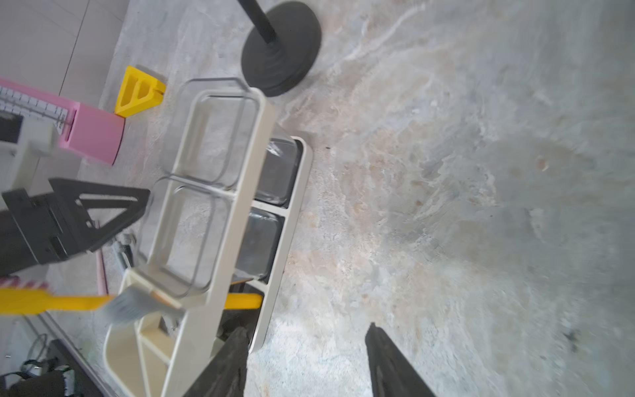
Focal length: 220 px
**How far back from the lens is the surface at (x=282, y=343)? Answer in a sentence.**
Relative to the camera, the surface at (x=282, y=343) sits at a depth of 23.7 centimeters.

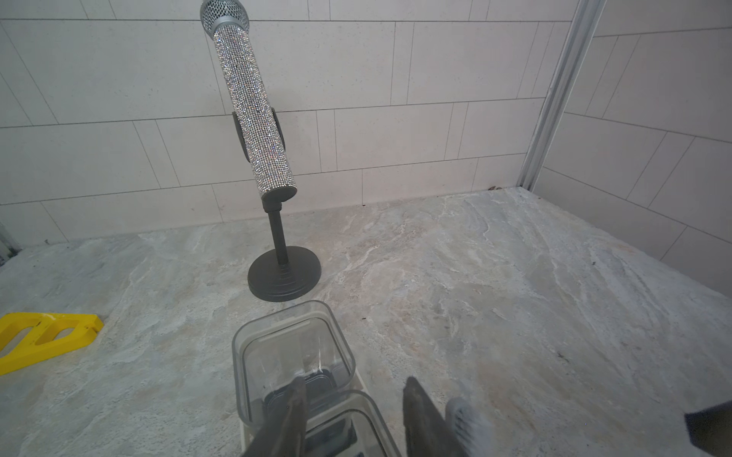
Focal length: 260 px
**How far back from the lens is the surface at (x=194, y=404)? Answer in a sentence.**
Relative to the camera, the surface at (x=194, y=404) sits at a depth of 25.5 centimeters.

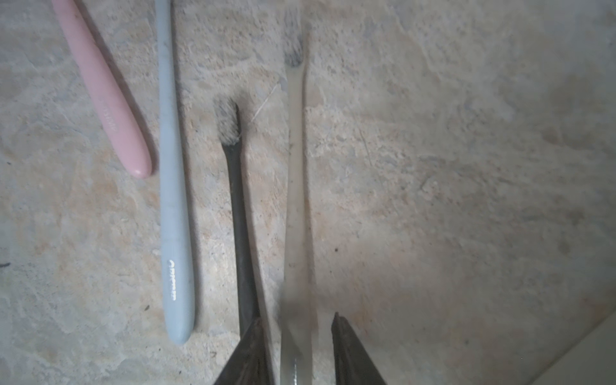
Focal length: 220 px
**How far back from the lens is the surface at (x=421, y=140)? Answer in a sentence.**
Relative to the camera, the surface at (x=421, y=140) sits at a depth of 10.4 centimeters.

